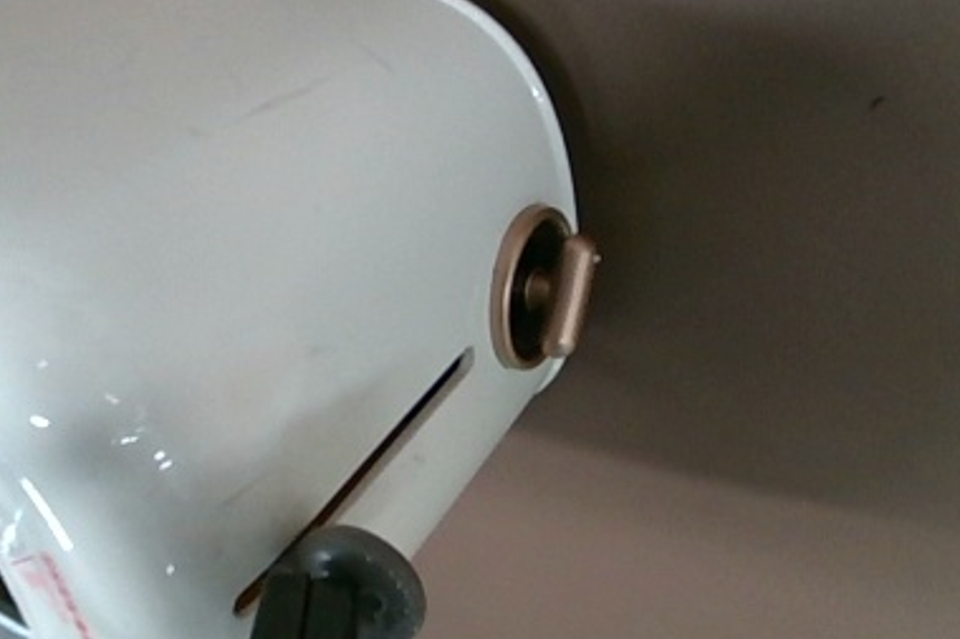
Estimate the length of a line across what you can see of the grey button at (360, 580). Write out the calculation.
Real size ~ 2.3 cm
Edges: (309, 538), (418, 628)
Apparent size = sqrt((418 - 309)**2 + (628 - 538)**2) = 141 px
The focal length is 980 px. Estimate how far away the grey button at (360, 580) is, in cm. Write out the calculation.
Depth = focal length * real size / apparent size = 980 * 2.3 / 141 = 16.0 cm
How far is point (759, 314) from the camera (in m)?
0.25
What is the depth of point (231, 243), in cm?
16.9
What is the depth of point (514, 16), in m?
0.25
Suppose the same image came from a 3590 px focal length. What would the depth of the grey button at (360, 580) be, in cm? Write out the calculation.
Depth = focal length * real size / apparent size = 3590 * 2.3 / 141 = 58.6 cm
